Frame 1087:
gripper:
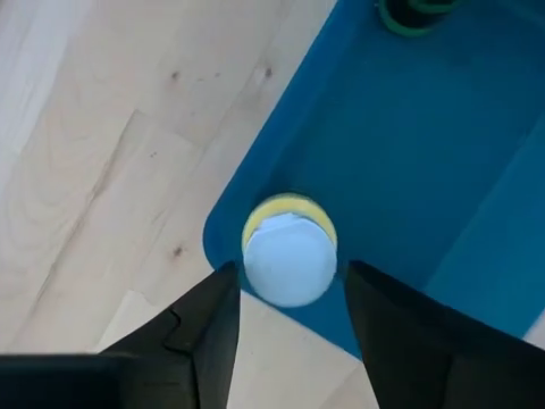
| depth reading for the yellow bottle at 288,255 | 3.8 inches |
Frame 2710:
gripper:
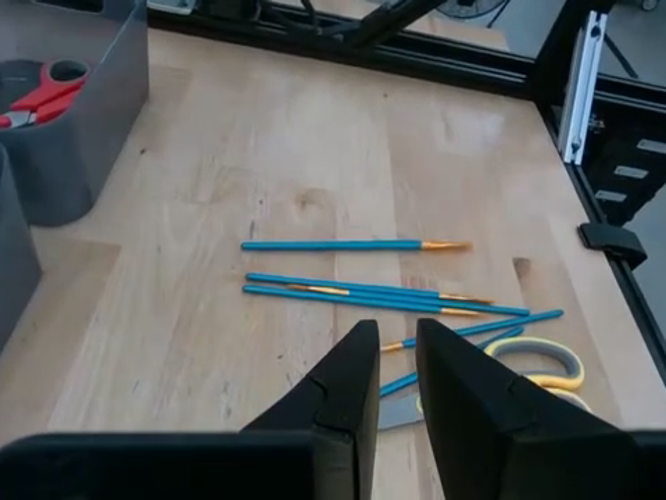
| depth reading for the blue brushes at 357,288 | 11.9 inches |
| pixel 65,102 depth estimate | 13.5 inches |
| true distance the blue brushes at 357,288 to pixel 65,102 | 10.1 inches |
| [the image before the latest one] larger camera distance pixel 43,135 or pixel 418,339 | pixel 43,135 |
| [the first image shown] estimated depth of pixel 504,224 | 7.2 inches |
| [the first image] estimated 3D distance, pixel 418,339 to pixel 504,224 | 5.7 inches |
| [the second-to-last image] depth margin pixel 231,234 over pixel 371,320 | 2.1 inches |
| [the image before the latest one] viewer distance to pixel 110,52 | 7.8 inches |
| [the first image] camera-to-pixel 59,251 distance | 8.3 inches |
